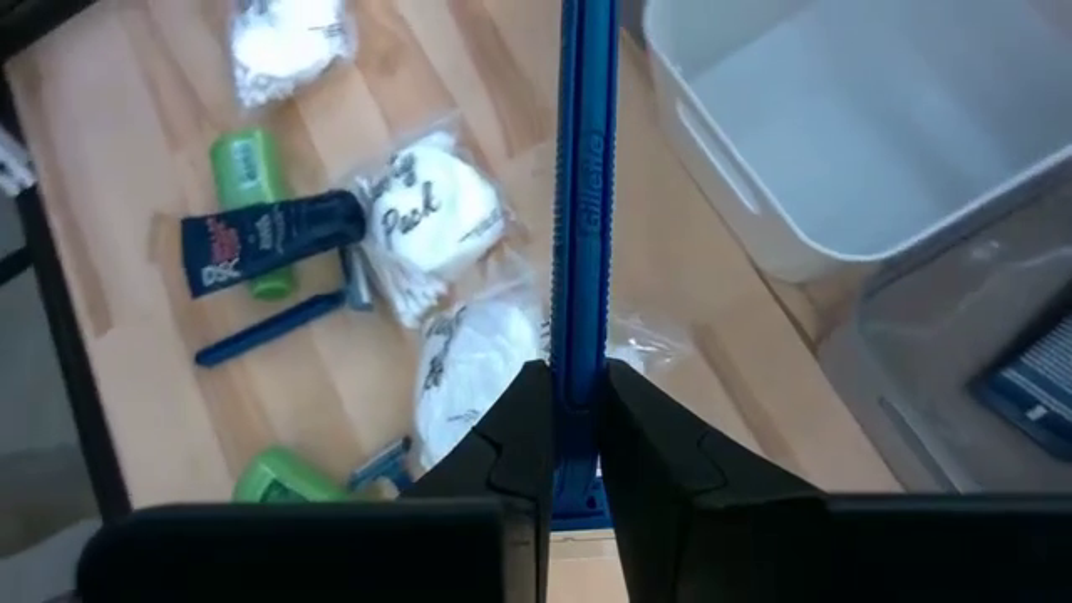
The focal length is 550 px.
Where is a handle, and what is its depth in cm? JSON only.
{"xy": [724, 158], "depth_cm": 21.6}
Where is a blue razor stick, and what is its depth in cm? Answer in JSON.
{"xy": [587, 72], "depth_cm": 9.8}
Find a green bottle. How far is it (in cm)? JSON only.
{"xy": [247, 173], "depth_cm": 31.0}
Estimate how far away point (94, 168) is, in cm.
36.6
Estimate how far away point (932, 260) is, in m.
0.253
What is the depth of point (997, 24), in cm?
26.6
